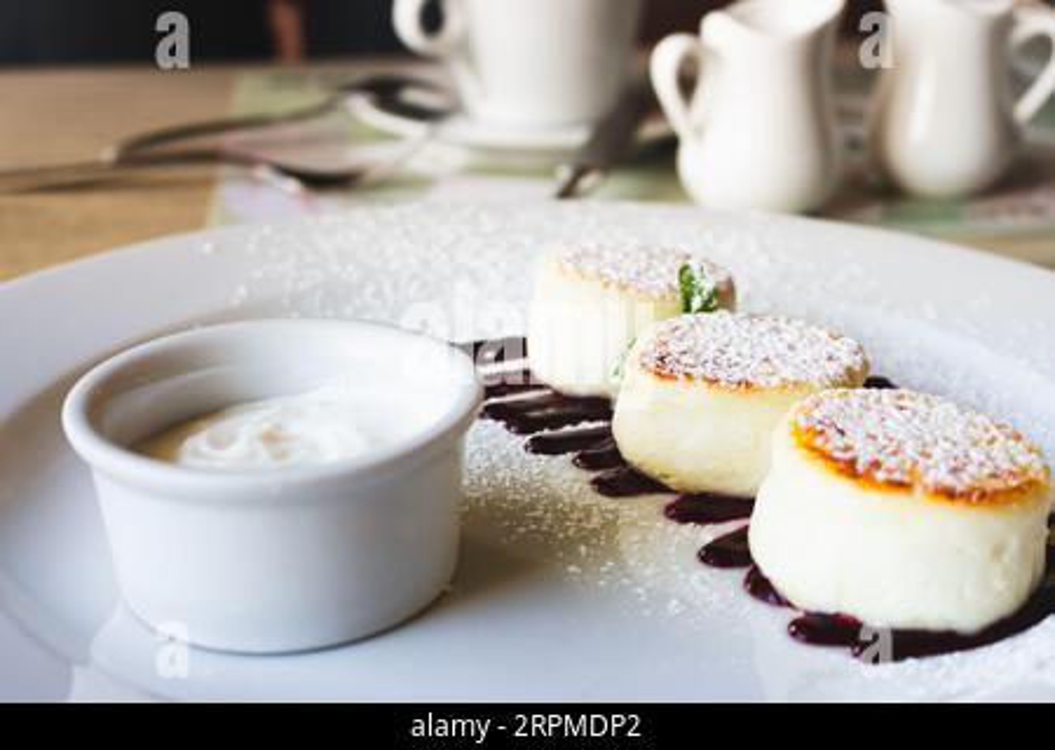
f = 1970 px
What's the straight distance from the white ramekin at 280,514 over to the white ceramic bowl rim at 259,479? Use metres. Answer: They're about 0.009 metres apart.
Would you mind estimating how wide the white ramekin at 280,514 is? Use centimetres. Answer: Probably around 6.8 centimetres.
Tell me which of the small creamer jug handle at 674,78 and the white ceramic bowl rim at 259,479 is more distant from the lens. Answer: Farther: the small creamer jug handle
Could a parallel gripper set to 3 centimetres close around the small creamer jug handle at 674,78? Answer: yes
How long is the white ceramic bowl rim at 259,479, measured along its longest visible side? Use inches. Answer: I'd put the white ceramic bowl rim at 259,479 at 3.0 inches.
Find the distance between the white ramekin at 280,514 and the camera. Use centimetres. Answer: 35.9 centimetres, roughly.
